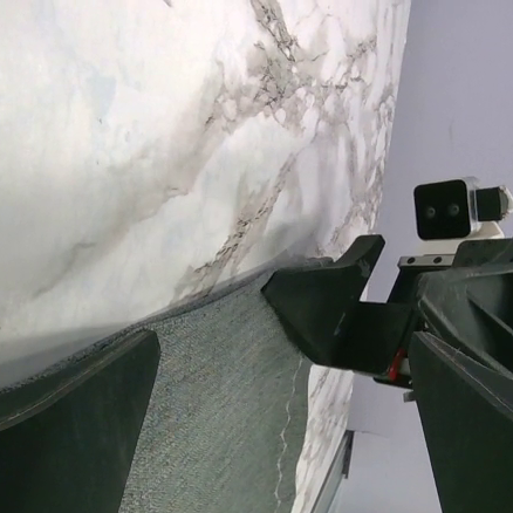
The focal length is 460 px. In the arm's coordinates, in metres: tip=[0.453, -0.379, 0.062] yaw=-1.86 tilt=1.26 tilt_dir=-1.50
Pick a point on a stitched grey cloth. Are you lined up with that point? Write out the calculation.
Stitched grey cloth: at (209, 494)
Going straight down, the gripper lands at: (166, 320)
Offset right in the picture ≈ 0.008 m
Offset up in the picture ≈ -0.111 m
Picture right, in the arm's axes = (cos(yaw), sin(yaw)) = (cos(-1.86), sin(-1.86)) = (-0.285, -0.958)
Picture up, in the arm's axes = (-sin(yaw), cos(yaw)) = (0.958, -0.285)
Move = offset right * picture right + offset up * picture up = 0.008 * (-0.285, -0.958) + (-0.111) * (0.958, -0.285) = (-0.109, 0.024) m
Goal = tip + move = (0.453, -0.379) + (-0.109, 0.024) = (0.344, -0.355) m
Distance to move = sqrt((-0.109)^2 + 0.024^2) = 0.112 m
Lined up (within 0.02 m)? 0.112 >= 0.02, so no
